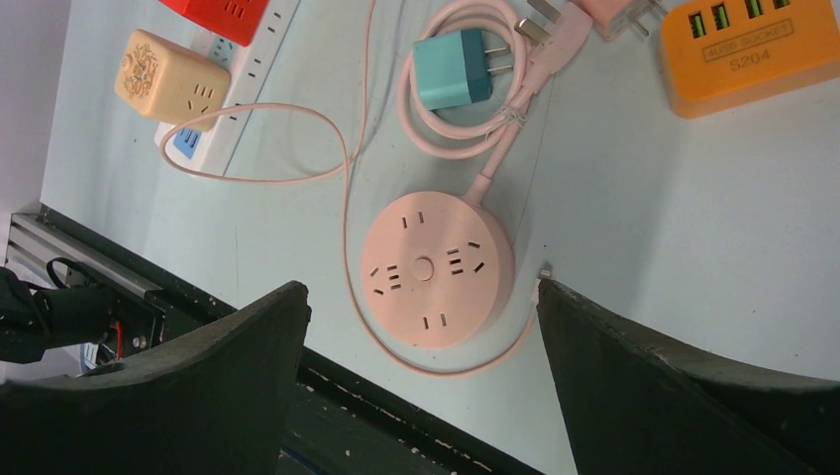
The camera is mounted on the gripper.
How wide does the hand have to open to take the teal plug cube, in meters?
0.04 metres

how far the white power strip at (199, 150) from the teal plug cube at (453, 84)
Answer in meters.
0.25 metres or so.

